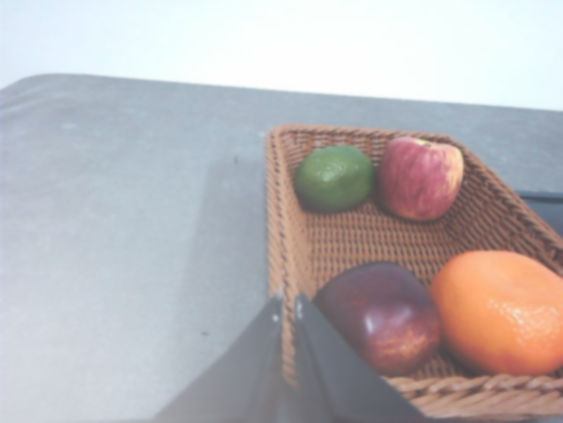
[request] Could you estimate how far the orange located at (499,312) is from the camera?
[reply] It's roughly 20.6cm from the lens.
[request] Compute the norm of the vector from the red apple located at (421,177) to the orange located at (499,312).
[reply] 14.7cm or so.
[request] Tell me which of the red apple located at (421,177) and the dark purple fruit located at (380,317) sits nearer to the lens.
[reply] Looks like the dark purple fruit.
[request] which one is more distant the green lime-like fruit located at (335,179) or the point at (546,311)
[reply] That's the green lime-like fruit located at (335,179).
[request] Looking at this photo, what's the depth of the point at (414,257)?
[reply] About 32.4cm from the camera.
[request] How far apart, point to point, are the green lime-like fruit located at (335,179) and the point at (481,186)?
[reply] About 12.7cm.
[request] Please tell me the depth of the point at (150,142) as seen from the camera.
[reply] Approximately 48.6cm.
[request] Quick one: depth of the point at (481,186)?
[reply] It's 34.6cm away.
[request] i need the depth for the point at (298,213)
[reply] About 33.4cm from the camera.
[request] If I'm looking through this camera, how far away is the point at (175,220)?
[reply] Its depth is about 35.6cm.
